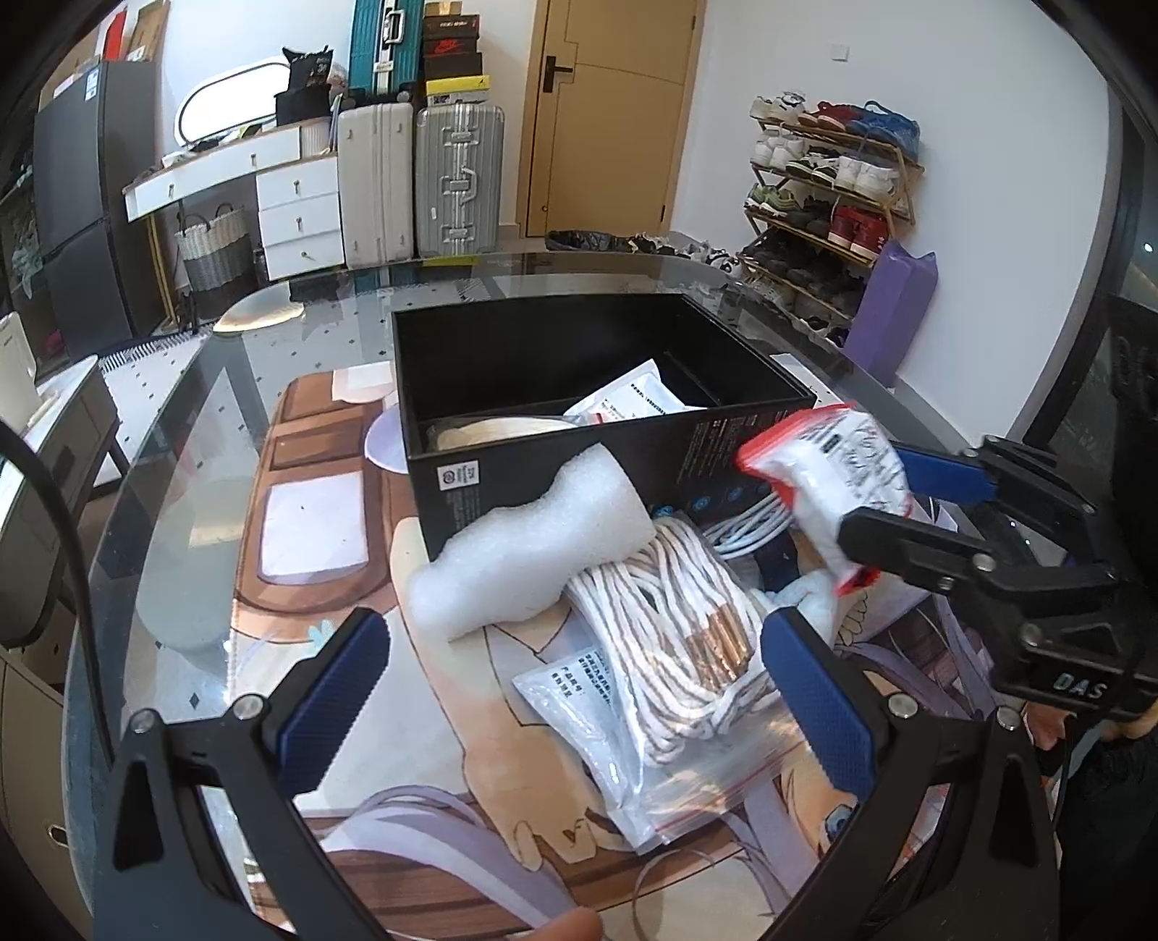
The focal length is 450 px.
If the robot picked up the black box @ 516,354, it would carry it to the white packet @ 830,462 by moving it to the right in the frame.
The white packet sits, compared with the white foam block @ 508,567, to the right in the photo.
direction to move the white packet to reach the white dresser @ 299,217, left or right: left
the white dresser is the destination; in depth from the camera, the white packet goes farther
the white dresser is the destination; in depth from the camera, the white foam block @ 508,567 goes farther
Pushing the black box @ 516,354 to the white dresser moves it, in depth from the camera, farther
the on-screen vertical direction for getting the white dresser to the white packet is down
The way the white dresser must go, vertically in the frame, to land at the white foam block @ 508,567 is down.
